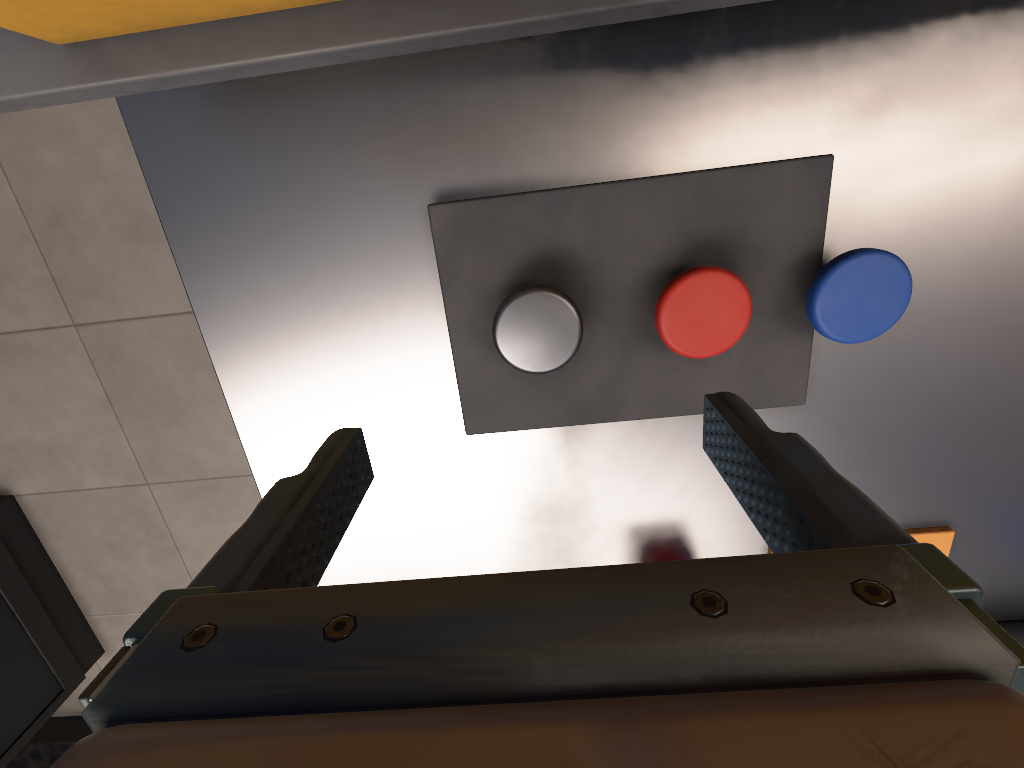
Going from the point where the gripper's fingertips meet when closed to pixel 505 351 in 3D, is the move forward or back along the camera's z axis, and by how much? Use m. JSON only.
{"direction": "forward", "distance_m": 0.140}

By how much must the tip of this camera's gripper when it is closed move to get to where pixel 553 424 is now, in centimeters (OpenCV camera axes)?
(2.3, 1.1, 18.9)

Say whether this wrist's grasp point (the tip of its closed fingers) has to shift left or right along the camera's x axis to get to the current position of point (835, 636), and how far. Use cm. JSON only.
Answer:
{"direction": "right", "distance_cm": 3.2}

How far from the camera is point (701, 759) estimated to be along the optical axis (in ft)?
0.155

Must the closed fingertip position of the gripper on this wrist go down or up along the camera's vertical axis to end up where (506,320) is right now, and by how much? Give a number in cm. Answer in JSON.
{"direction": "up", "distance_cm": 5.6}

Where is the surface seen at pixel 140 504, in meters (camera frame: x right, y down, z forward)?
(-1.037, 0.336, 1.368)

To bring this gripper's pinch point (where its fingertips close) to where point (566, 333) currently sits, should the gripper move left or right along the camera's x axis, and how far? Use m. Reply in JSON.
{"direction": "right", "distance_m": 0.027}

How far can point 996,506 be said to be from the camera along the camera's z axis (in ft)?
1.258

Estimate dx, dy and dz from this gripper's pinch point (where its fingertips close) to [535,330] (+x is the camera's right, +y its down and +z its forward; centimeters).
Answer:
(0.8, -5.0, 13.4)

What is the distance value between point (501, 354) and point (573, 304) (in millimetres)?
53

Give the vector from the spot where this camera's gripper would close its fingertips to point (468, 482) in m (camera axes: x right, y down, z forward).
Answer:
(-0.041, 0.061, 0.227)

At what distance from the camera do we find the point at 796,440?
122mm

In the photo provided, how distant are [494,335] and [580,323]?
5.3 cm

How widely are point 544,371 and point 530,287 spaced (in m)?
0.053

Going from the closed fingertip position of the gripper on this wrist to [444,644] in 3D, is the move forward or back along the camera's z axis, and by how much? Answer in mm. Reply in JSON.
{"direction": "back", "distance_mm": 99}

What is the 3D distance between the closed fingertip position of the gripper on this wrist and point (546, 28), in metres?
0.162

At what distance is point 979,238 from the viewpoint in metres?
0.310

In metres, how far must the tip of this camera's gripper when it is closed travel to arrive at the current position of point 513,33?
0.161

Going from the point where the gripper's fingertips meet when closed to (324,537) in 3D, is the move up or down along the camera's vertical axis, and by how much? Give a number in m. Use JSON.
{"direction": "down", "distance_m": 0.023}

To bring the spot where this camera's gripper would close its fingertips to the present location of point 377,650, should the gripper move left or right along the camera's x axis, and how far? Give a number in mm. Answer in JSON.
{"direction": "left", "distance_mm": 24}
